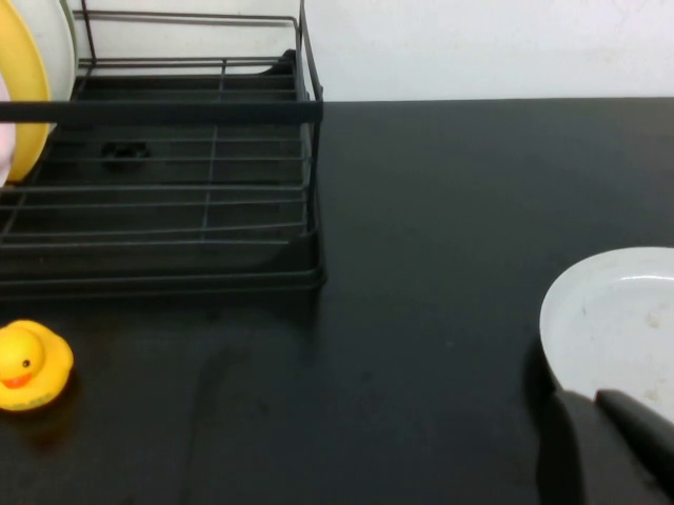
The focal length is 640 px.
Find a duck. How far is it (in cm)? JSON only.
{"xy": [36, 358], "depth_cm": 34.2}
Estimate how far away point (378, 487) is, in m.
0.335
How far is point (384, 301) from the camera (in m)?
0.440
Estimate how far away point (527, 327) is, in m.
0.431
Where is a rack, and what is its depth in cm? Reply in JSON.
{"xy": [172, 181], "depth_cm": 52.5}
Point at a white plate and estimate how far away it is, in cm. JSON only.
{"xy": [607, 312], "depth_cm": 43.2}
